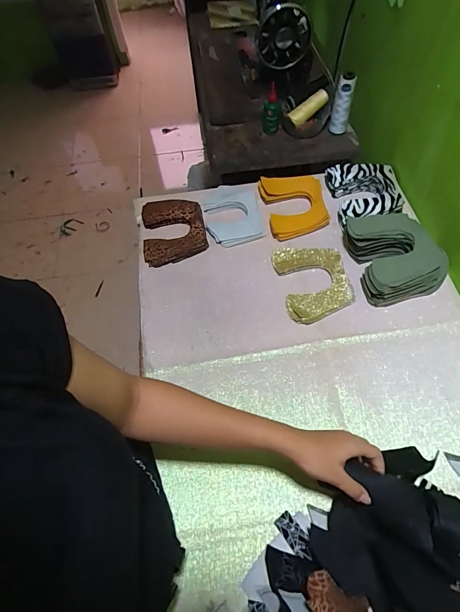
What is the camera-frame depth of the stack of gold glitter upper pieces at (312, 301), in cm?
69.5
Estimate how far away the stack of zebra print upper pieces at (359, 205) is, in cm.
78.0
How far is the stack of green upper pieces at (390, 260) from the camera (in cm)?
68.5
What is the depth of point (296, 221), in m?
0.76
